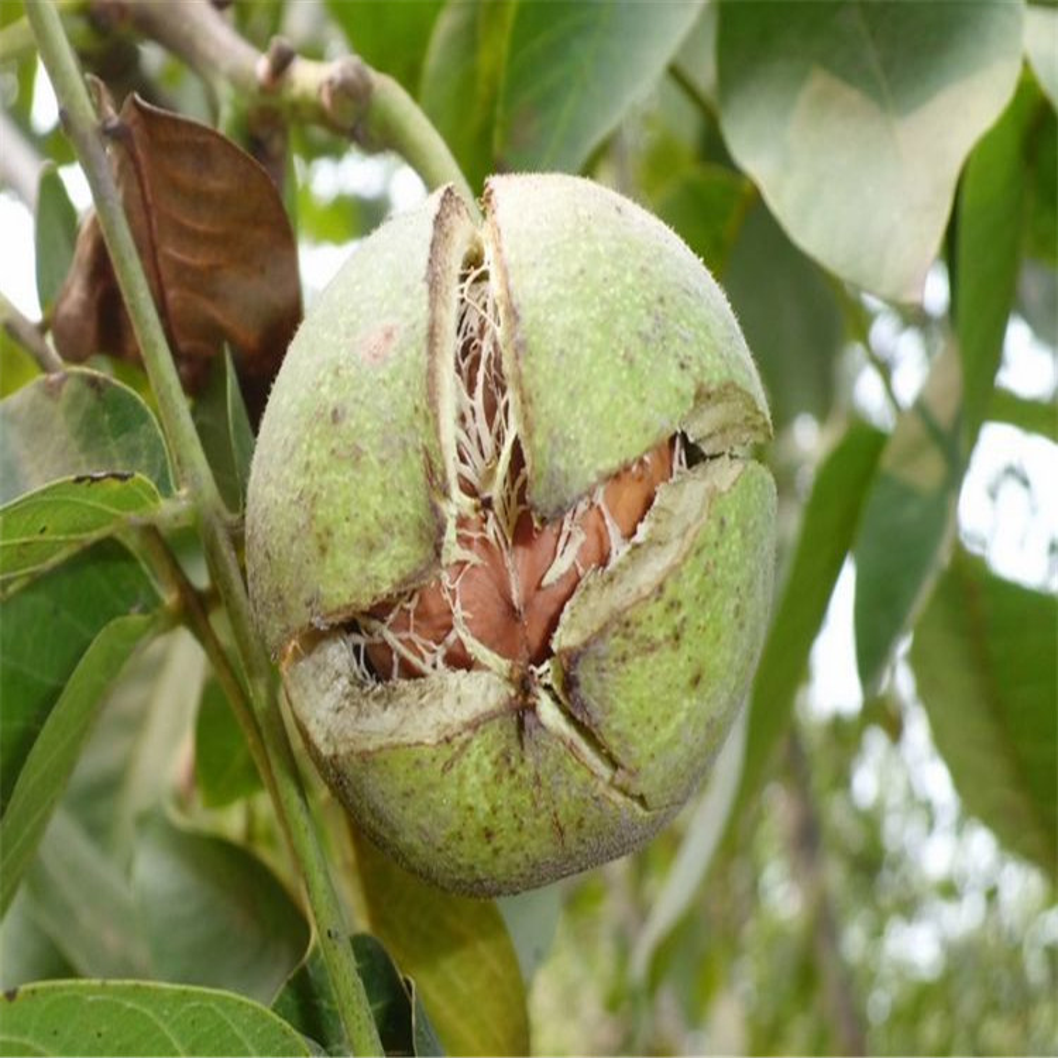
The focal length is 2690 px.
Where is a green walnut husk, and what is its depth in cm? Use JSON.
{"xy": [574, 429], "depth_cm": 19.4}
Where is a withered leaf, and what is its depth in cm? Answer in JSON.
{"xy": [188, 254], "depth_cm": 24.2}
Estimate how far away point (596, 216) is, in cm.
20.4
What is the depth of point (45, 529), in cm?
21.3
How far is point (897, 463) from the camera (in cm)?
27.7
